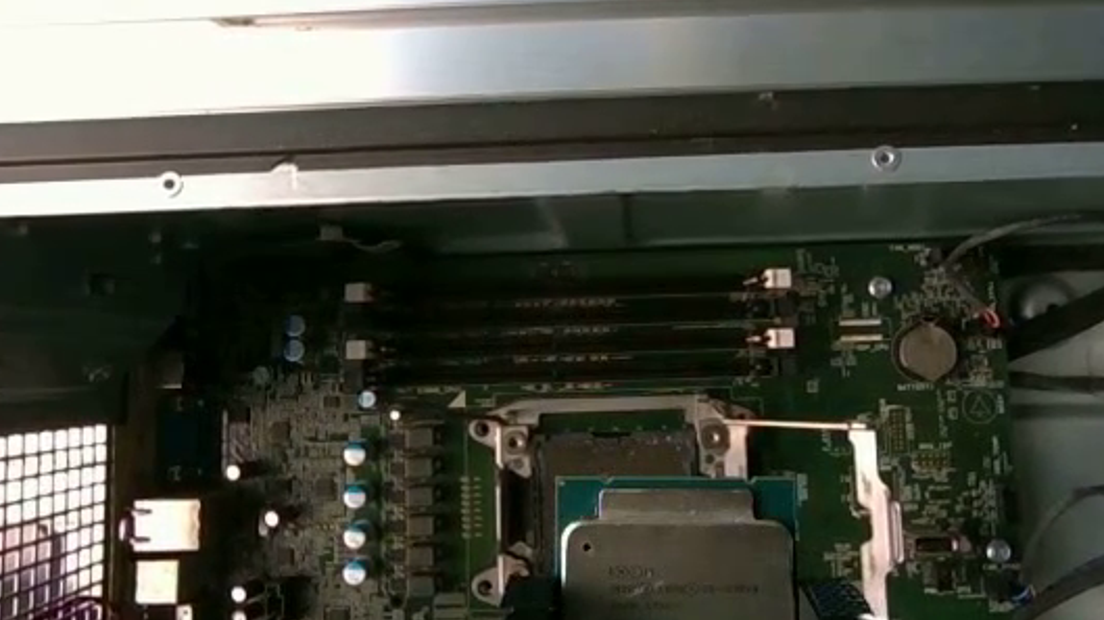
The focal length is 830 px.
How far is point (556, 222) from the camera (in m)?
0.257
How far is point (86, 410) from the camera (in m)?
0.257
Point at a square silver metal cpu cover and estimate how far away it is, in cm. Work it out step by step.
Location: (679, 583)
Opposite edges: (564, 615), (794, 615)
Apparent size = 794 - 564 = 230 px
Real size ≈ 4.0 cm
Distance from the camera = focal length · real size / apparent size = 830 · 4.0 / 230 = 14.4 cm
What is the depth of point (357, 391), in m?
0.289
